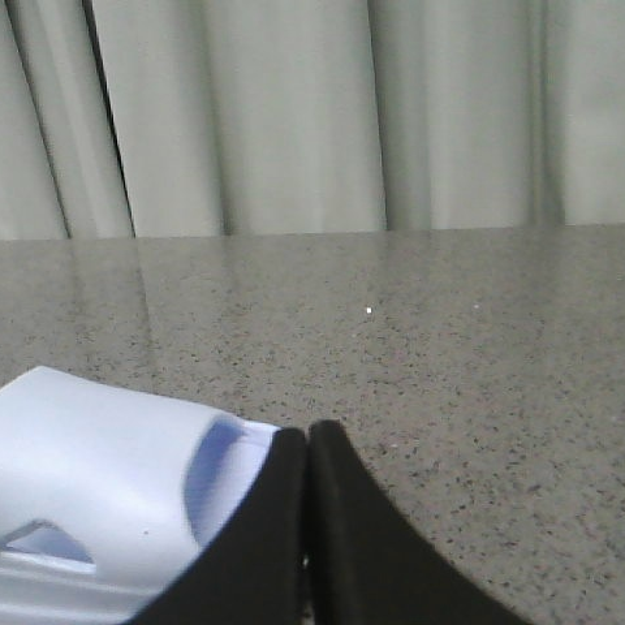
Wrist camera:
Prompt: What about the slipper at (86, 501), within 90 mm of the jaw tips? Return a boolean.
Response: false

